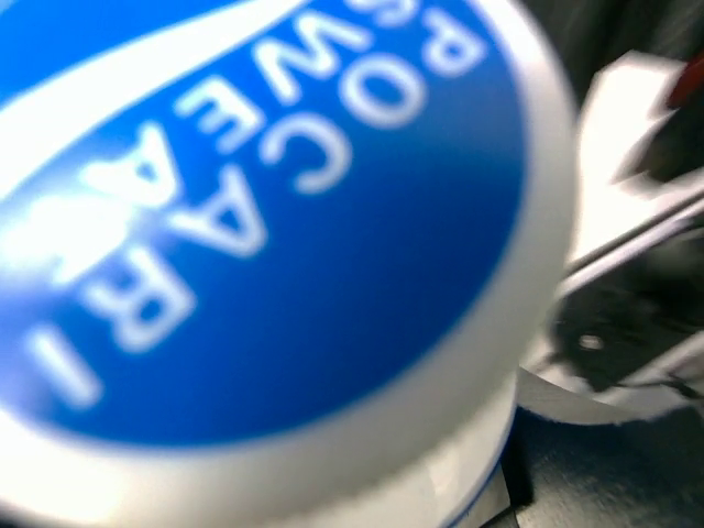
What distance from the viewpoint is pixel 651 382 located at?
0.980 feet
